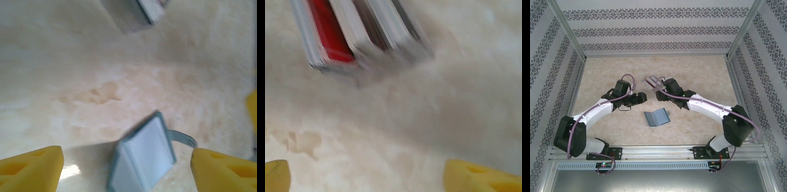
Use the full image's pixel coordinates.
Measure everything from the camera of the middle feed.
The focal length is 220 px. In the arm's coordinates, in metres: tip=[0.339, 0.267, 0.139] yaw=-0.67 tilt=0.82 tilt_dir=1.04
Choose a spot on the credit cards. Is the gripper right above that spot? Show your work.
Credit cards: pixel (354, 27)
Where the gripper would land: (384, 170)
Gap right in the image ≈ -0.018 m
Gap up in the image ≈ 0.117 m
Image right, in the arm's axes = (cos(yaw), sin(yaw)) = (cos(-0.67), sin(-0.67)) = (0.784, -0.621)
Image up, in the arm's axes = (-sin(yaw), cos(yaw)) = (0.621, 0.784)
Move = gap right × image right + gap up × image up = -0.018 × (0.784, -0.621) + 0.117 × (0.621, 0.784) = (0.059, 0.103) m
Goal = tip + move = (0.339, 0.267) + (0.059, 0.103) = (0.398, 0.370) m
Length of the move = √(0.059² + 0.103²) = 0.119 m
Lined up (within 0.02 m)? 0.119 ≥ 0.02, so no
